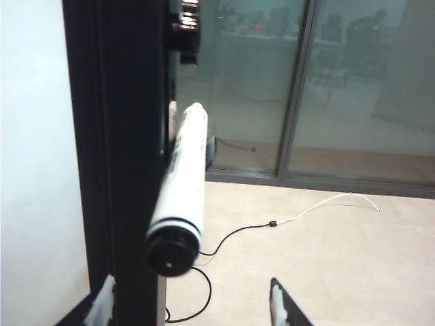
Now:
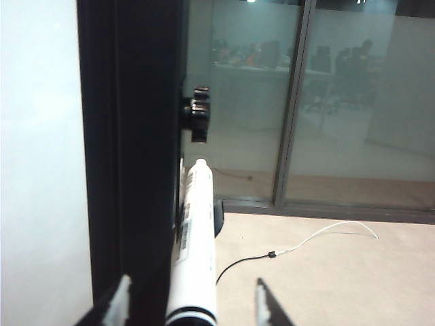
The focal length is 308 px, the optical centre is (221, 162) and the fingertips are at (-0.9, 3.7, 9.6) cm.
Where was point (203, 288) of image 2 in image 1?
[189, 204]
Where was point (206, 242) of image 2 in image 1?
[195, 169]
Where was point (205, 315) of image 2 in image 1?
[188, 226]
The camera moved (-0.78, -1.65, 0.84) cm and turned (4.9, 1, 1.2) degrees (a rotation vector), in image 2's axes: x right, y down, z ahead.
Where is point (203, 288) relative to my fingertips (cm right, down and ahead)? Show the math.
In image 1: (189, 204)
Lens distortion: small
Corrected for the turn = (189, 204) rotated by (-4.9, -1, -1.2) degrees = (184, 232)
Shift in y = 232 - 288 = -56 px
Pixels from centre = 232 - 162 = 70 px
Depth = (focal length * move down - pixels from centre * move ahead) / shift = (308 * (-1.65) - 70 * 0.84) / (-56) = (-508.2 - 58.8) / (-56) = -567 / (-56) = 10.1 cm
Right of the camera = (x - centre x) * depth / focal length = (203 - 221) * 10.1 / 308 = -0.6 cm
Down from the camera = (y - centre y) * depth / focal length = (288 - 162) * 10.1 / 308 = 4.1 cm
From the fingertips = (right, down, depth) - fingertips = (-0.6, 4.1, 10.1) - (-0.9, 3.7, 9.6) = (0.3, 0.4, 0.5) cm
Between the fingers? yes
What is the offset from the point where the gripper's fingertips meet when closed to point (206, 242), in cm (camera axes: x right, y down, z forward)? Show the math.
In image 1: (195, 169)
Lens distortion: small
Corrected for the turn = (195, 169) rotated by (-4.9, -1, -1.2) degrees = (190, 196)
Shift in y = 196 - 242 = -46 px
Pixels from centre = 196 - 162 = 34 px
Depth = (focal length * move down - pixels from centre * move ahead) / shift = (308 * (-1.65) - 34 * 0.84) / (-46) = (-508.2 - 28.56) / (-46) = -536.76 / (-46) = 11.7 cm
Right of the camera = (x - centre x) * depth / focal length = (206 - 221) * 11.7 / 308 = -0.6 cm
Down from the camera = (y - centre y) * depth / focal length = (242 - 162) * 11.7 / 308 = 3.0 cm
From the fingertips = (right, down, depth) - fingertips = (-0.6, 3.0, 11.7) - (-0.9, 3.7, 9.6) = (0.3, -0.7, 2.1) cm
Between the fingers? no
